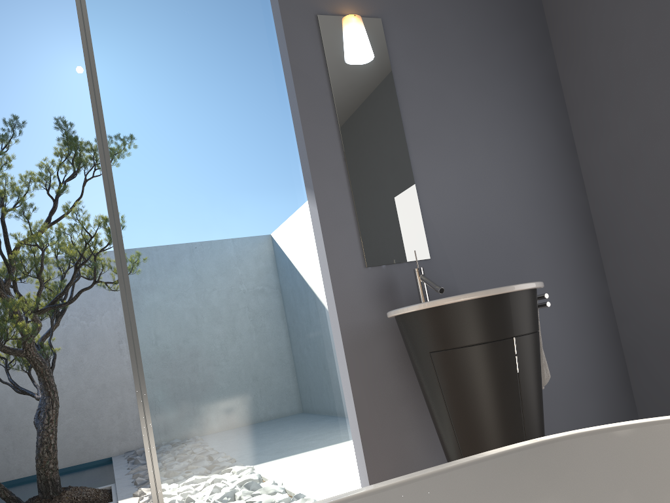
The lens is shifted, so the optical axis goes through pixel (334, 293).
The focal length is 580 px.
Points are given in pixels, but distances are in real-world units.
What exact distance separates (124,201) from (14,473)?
20.4 ft

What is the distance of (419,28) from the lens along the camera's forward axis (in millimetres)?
3065

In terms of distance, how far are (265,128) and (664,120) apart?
1.95 meters

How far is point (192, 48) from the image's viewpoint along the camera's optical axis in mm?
2702

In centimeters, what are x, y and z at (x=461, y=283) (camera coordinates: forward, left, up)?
(292, -64, 5)

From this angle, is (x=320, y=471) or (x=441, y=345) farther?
(x=320, y=471)

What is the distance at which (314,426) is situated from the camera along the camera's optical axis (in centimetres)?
264

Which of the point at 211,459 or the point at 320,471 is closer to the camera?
the point at 211,459

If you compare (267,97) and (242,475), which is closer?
(242,475)

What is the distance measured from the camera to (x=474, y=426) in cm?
218

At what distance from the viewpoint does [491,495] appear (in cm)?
98

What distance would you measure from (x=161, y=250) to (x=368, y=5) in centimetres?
165

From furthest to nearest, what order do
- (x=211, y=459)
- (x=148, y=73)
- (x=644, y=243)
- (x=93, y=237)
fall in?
1. (x=93, y=237)
2. (x=644, y=243)
3. (x=148, y=73)
4. (x=211, y=459)

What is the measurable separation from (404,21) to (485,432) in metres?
2.14

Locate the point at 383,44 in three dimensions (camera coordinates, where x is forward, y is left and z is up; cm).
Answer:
(295, -25, 127)

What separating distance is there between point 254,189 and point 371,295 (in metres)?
0.74

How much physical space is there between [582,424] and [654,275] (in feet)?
2.83

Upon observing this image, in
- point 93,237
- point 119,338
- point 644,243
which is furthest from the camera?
point 119,338

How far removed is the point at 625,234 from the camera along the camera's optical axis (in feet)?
10.3

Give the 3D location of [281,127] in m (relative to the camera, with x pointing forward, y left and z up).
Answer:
(2.81, 0.26, 0.81)

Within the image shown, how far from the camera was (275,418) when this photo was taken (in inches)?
101

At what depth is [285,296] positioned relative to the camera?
2683 mm

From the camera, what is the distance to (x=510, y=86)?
324 centimetres
